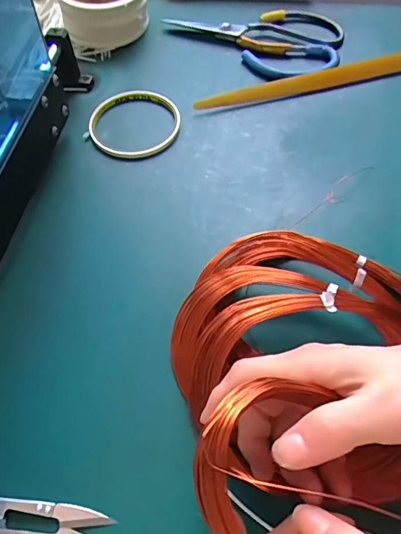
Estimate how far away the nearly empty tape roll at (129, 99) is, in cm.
40.1
